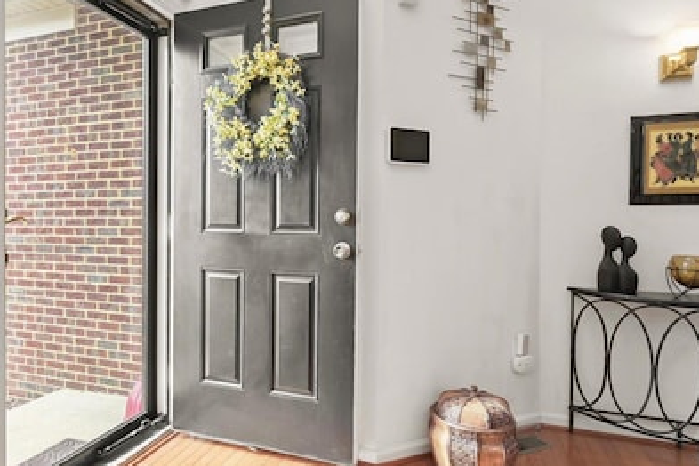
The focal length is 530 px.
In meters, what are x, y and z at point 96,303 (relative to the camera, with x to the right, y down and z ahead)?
(-1.42, 0.39, 2.82)

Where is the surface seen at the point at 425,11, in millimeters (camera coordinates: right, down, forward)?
(349, -1048, 2516)

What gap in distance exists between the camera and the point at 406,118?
2463mm

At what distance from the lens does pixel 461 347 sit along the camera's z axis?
2.74m

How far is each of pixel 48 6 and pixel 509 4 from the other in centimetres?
249

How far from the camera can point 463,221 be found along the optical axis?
271cm

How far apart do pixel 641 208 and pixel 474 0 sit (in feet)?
4.53

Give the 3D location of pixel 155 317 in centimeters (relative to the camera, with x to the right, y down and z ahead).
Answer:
(-99, 43, 260)

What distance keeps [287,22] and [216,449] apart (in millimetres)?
2002

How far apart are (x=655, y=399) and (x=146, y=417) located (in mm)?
2579

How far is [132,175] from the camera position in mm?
2688

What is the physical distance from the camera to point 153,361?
2613mm

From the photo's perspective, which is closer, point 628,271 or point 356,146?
point 356,146

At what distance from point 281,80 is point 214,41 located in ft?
1.55

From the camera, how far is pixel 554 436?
2944 millimetres

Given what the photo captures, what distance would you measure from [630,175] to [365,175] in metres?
1.48

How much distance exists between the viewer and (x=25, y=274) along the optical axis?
9.06 ft

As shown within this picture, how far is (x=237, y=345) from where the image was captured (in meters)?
2.45

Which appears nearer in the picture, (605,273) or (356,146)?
(356,146)

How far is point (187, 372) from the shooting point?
8.31 ft

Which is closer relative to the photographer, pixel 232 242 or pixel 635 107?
pixel 232 242
